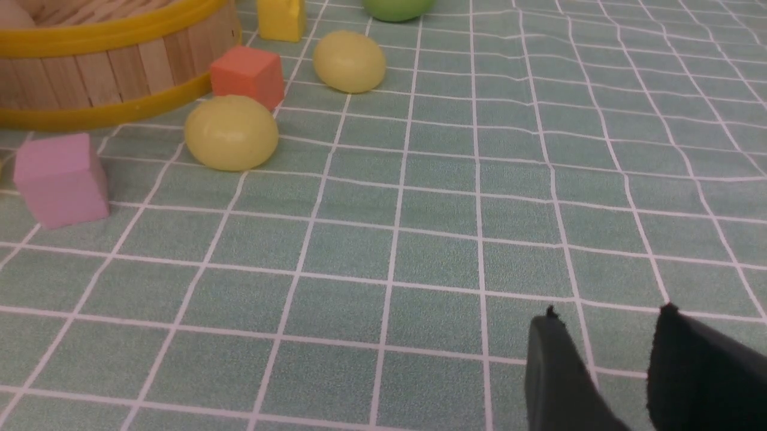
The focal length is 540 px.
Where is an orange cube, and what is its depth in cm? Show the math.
Location: (246, 72)
Edge pixels: (212, 65), (284, 84)
Span in pixels = √((284 − 212)² + (84 − 65)²) = 74 px
Real span ≈ 5.2 cm
Distance from the camera = focal length × real span / span in pixels = 540 × 5.2 / 74 = 37.9 cm
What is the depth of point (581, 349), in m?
0.25
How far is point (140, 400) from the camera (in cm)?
22.7
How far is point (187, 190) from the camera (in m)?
0.33
